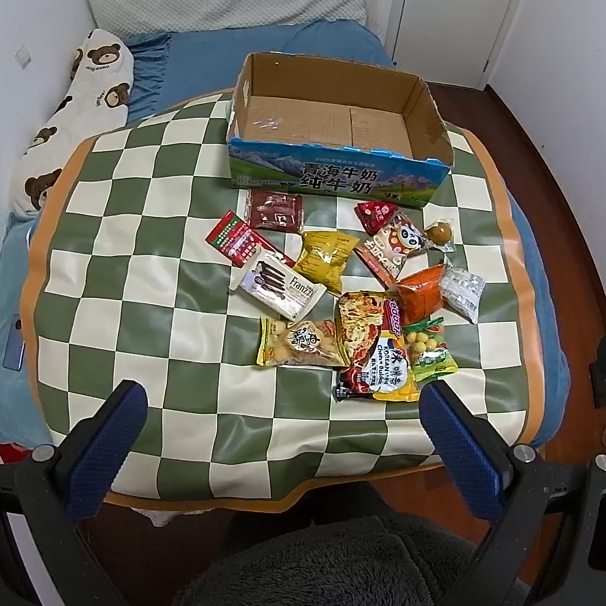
**Question:** What is the depth value of the cardboard box? [centimetres] No need to be exact. Answer in JSON.
**Answer:** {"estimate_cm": 60}

**Question:** Not the length, the width: how wide is the dark red packet located at (268,209)? [centimetres] No need to be exact. Answer in JSON.
**Answer:** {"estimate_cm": 9}

**Question:** If I'm looking through this camera, how far away is the dark red packet located at (268,209)? [centimetres] No need to be exact. Answer in JSON.
**Answer:** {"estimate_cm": 54}

**Question:** What is the Euclidean distance between the cardboard box located at (311,124) and the dark red packet located at (268,209)? [centimetres] No need to be exact. Answer in JSON.
**Answer:** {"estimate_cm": 21}

